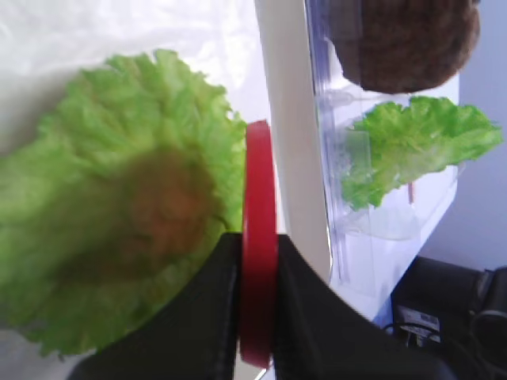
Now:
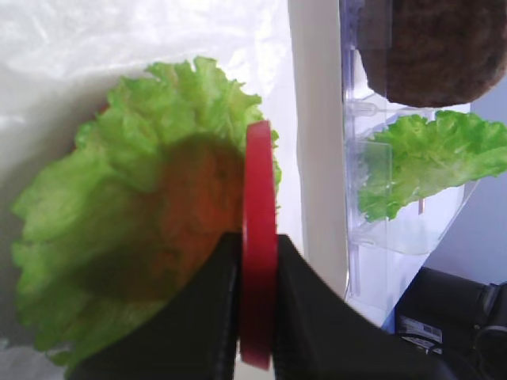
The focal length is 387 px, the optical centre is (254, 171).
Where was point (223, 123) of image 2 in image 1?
[190, 113]
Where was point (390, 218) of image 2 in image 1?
[375, 206]
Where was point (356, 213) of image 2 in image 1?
[340, 202]
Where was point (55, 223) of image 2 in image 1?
[22, 208]
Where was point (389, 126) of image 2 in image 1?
[366, 114]
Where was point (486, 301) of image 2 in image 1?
[480, 286]
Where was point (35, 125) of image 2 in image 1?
[3, 119]
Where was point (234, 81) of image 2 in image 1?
[199, 72]
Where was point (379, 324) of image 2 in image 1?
[374, 313]
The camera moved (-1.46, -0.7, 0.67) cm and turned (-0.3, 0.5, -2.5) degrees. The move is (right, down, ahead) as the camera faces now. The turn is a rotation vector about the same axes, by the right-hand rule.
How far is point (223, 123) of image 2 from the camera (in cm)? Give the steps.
Match in image 1: (190, 113)
Lens distortion: small
Without the rotation = (190, 113) rotated by (0.3, -0.5, 2.5) degrees = (189, 108)
Shift in x = 189 - 223 = -34 px
Pixels from centre = 189 - 254 = -65 px
Depth = (focal length · move right - pixels from centre · move ahead) / shift = (387 · (-1.46) - (-65) · 0.67) / (-34) = (-565.02 - (-43.55)) / (-34) = -521.47 / (-34) = 15.3 cm
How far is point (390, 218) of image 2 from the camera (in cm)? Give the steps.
Match in image 1: (375, 206)
Lens distortion: small
Without the rotation = (375, 206) rotated by (0.3, -0.5, 2.5) degrees = (370, 209)
Shift in x = 370 - 390 = -20 px
Pixels from centre = 370 - 254 = 116 px
Depth = (focal length · move right - pixels from centre · move ahead) / shift = (387 · (-1.46) - 116 · 0.67) / (-20) = (-565.02 - 77.72) / (-20) = -642.74 / (-20) = 32.1 cm
